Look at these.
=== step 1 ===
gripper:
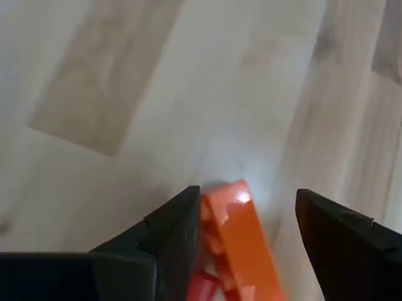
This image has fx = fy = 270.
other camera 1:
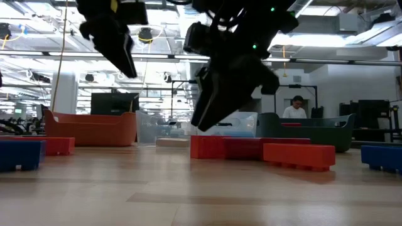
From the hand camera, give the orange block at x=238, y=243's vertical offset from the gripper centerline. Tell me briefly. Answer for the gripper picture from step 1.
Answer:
Estimate: 0.9 inches down.
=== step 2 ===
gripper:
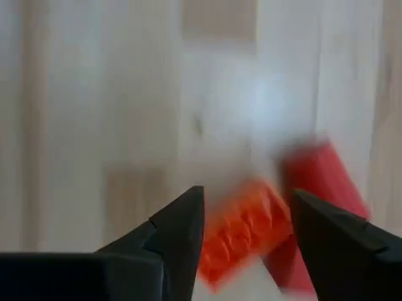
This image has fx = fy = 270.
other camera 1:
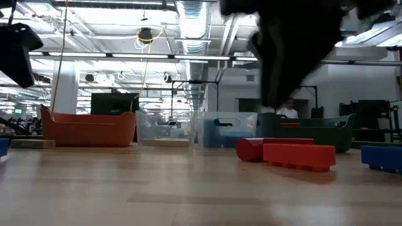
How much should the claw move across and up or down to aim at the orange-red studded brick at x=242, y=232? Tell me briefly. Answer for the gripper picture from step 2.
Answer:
Adjust 0.0 inches left and 1.7 inches down.
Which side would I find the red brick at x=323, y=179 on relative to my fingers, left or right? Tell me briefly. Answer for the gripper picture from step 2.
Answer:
Confirmed: right.
